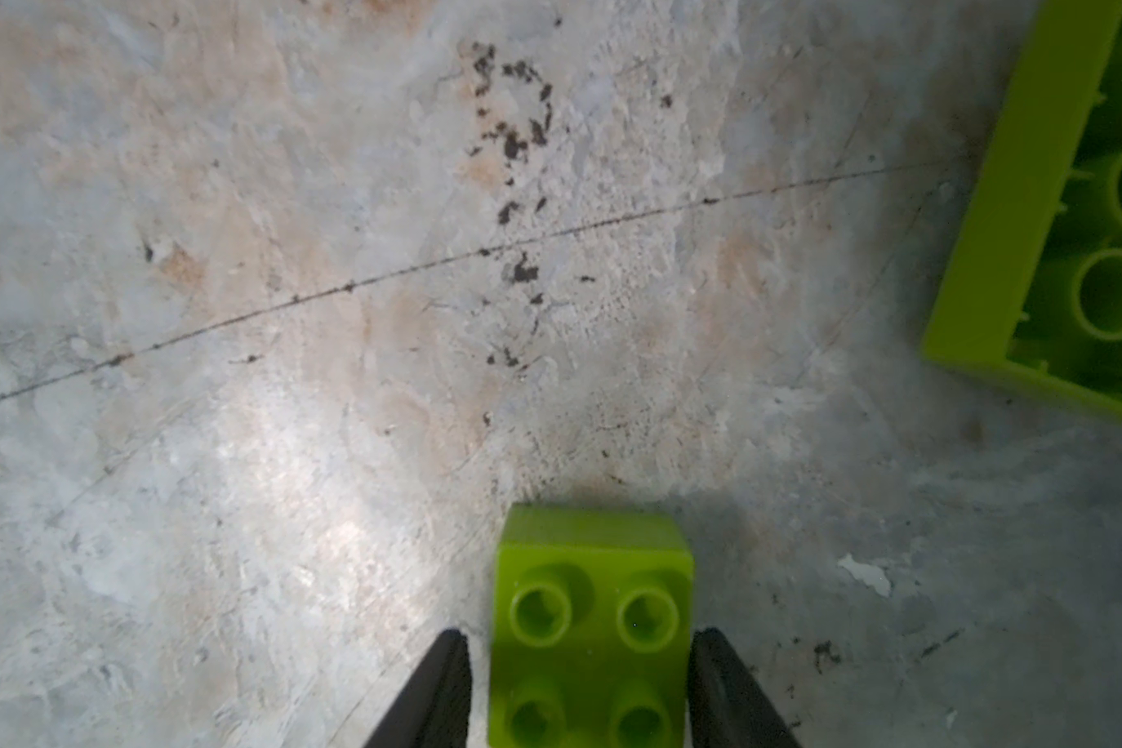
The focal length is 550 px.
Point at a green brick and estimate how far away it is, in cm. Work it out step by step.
Pixel: (593, 589)
Opposite edges: (494, 628), (690, 641)
Apparent size = sqrt((690 - 494)**2 + (641 - 628)**2) = 196 px
Real size ~ 3.2 cm
Depth = focal length * real size / apparent size = 550 * 3.2 / 196 = 9.0 cm
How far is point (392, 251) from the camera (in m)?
0.102
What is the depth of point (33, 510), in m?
0.103
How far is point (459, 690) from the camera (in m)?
0.088
